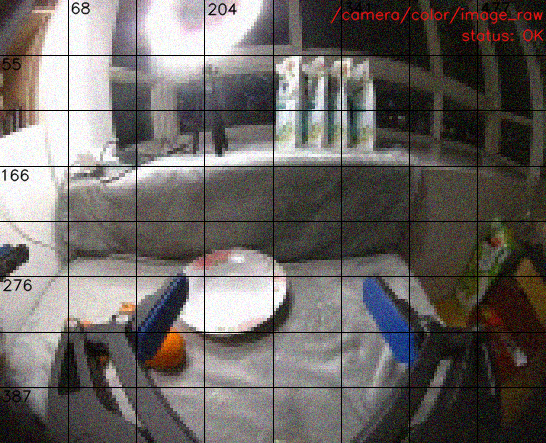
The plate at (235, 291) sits 12.7 inches from the camera.
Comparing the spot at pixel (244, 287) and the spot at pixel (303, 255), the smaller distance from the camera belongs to the spot at pixel (244, 287).
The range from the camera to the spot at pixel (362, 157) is 12.6 inches.
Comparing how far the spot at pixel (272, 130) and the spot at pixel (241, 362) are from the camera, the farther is the spot at pixel (272, 130).
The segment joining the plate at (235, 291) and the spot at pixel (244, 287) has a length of 0.7 inches.
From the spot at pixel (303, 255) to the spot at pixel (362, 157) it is 8.1 inches.
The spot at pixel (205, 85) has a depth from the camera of 14.3 inches.
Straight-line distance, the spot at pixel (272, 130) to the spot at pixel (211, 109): 26.5 inches.
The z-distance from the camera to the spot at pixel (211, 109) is 14.9 inches.
